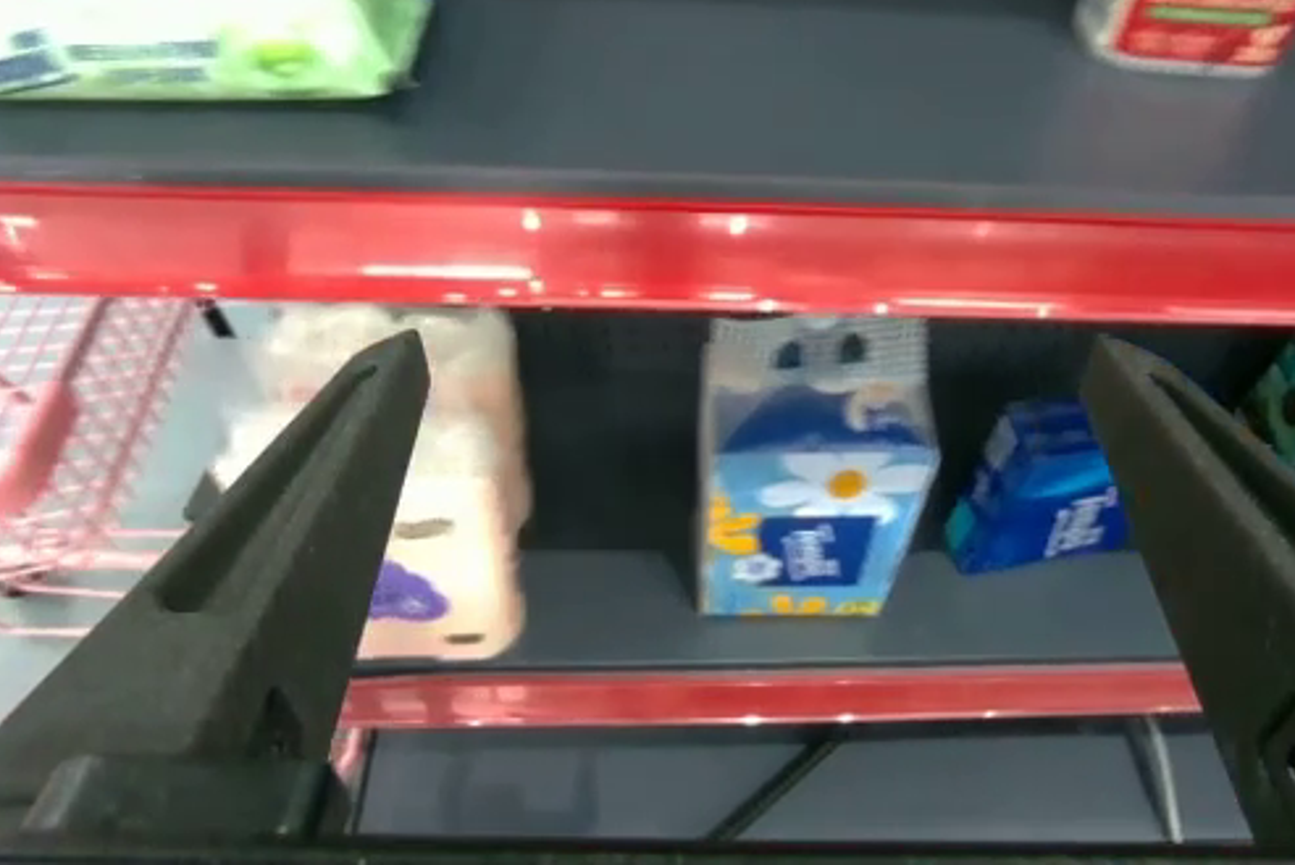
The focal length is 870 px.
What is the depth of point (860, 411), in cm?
50.9
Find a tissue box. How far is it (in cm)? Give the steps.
Position in the image: (820, 456)
Endpoints: (702, 466), (933, 466)
Size in pixels = 933 - 702 = 231 px
Actual size: about 13.5 cm
Distance = focal length * actual size / size in pixels = 870 * 13.5 / 231 = 50.8 cm
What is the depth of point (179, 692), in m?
0.071
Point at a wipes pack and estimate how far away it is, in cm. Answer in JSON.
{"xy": [61, 9], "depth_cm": 29.9}
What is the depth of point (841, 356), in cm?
50.8
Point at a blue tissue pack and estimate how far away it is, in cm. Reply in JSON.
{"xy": [1041, 511], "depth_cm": 60.7}
